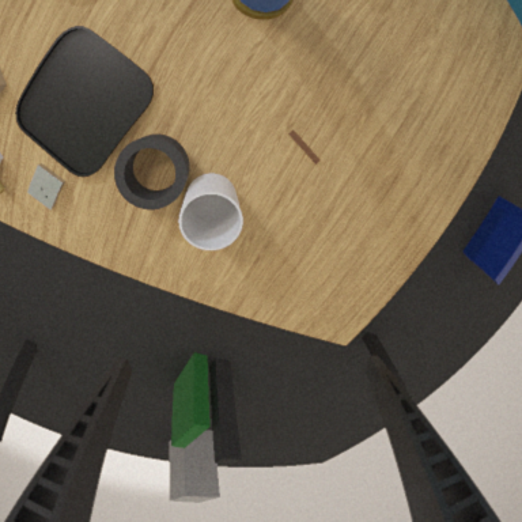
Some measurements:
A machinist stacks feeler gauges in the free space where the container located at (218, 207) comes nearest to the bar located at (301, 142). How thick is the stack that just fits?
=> approximately 11.9 centimeters
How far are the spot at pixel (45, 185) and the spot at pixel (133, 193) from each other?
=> approximately 18.3 centimeters
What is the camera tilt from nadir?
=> approximately 34 deg
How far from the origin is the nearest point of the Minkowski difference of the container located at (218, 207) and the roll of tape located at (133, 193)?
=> approximately 0.8 centimeters
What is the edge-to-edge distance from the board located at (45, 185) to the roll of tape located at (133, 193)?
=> approximately 11.4 centimeters
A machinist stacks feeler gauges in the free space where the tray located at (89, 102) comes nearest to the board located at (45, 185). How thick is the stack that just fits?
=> approximately 2.4 centimeters
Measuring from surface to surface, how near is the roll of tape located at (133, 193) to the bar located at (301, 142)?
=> approximately 15.8 centimeters
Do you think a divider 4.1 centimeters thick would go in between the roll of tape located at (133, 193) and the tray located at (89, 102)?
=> nope
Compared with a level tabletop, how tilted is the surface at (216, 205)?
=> approximately 0 deg
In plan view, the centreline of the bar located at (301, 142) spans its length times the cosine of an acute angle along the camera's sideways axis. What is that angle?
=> approximately 46 deg
